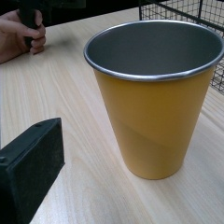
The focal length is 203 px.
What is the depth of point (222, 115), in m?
0.232
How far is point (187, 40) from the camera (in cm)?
15.3
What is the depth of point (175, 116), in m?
0.119
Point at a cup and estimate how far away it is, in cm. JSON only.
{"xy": [155, 102], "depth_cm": 10.8}
